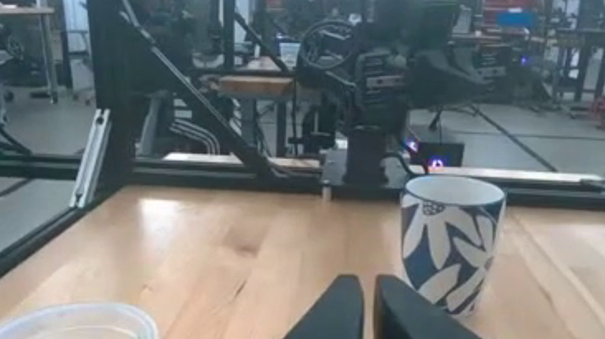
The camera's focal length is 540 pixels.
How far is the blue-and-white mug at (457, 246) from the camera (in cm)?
43.2
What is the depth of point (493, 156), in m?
4.20
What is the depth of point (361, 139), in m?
0.74
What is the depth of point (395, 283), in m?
0.10
